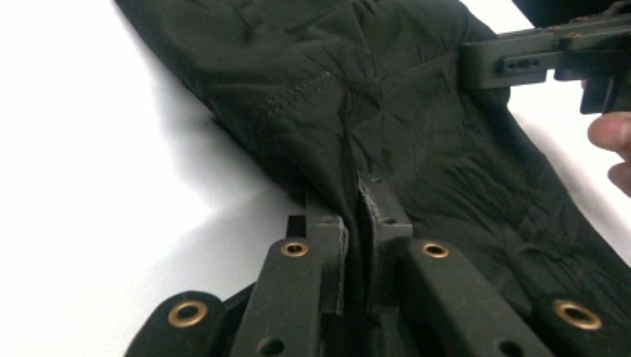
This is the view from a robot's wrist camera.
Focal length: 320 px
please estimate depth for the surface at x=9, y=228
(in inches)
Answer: 3 inches
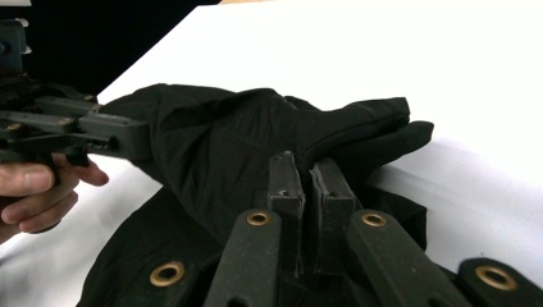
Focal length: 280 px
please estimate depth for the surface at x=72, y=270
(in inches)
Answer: 10 inches
